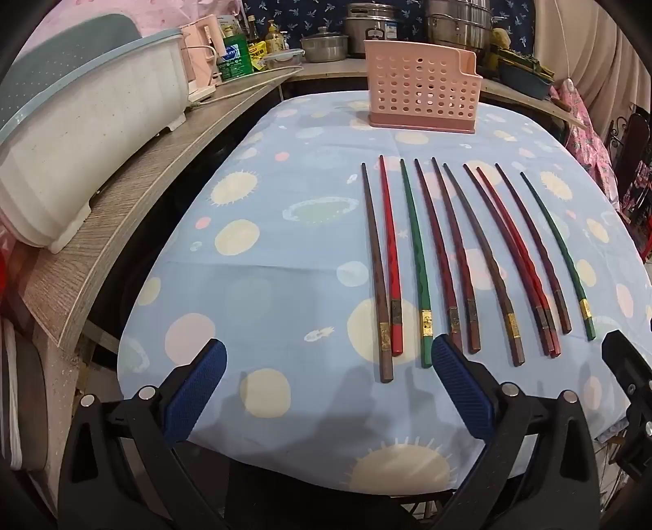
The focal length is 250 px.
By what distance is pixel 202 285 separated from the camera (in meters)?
0.205

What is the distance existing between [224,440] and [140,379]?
95 mm

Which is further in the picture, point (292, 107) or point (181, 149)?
point (292, 107)

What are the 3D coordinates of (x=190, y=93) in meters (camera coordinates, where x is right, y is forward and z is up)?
(-0.336, 0.442, 0.421)

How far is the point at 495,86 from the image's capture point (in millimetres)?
525

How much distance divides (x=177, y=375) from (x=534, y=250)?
28.7 centimetres

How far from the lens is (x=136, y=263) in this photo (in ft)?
1.599

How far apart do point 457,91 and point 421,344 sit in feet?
1.219

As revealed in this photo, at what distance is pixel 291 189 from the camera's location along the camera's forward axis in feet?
0.889

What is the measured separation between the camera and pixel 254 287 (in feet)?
0.648

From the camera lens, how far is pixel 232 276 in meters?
0.207

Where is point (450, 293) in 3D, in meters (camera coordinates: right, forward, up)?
(0.093, 0.171, -0.021)

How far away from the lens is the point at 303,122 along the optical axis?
39.4cm

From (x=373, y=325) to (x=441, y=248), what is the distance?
9.0 cm

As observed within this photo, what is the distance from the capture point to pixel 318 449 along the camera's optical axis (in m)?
0.121

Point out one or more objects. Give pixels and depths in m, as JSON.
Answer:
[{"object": "wood-grain ledge", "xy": [122, 211], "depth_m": 0.193}]

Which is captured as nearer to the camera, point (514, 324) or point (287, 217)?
point (514, 324)

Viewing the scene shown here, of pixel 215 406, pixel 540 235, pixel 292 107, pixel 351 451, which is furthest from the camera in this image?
pixel 292 107
